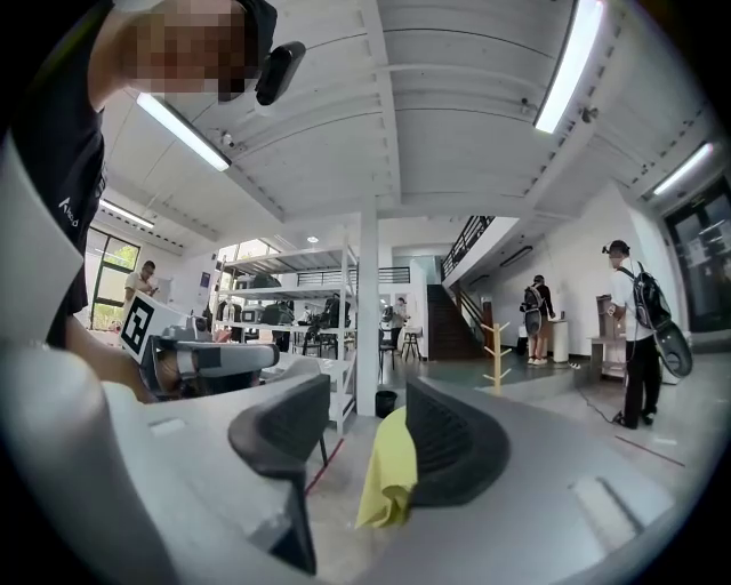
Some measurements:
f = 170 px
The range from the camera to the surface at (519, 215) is 212.1 centimeters.
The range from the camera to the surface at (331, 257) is 209.4 centimeters.
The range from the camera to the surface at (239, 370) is 13.4 centimeters.
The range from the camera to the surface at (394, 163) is 167.7 centimeters.
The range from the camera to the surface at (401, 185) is 223.3 centimeters.
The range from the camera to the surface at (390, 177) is 210.7 centimeters.
